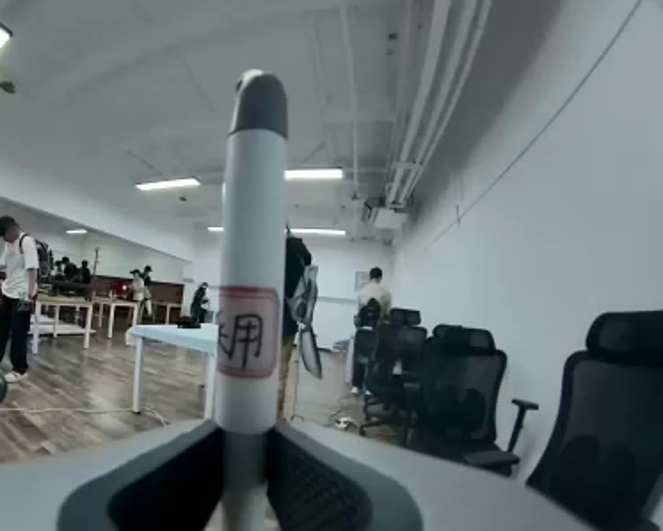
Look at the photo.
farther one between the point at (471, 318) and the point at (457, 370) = point at (471, 318)
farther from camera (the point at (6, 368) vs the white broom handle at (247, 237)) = point at (6, 368)
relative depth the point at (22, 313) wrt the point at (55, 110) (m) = -0.9
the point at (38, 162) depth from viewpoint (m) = 2.5
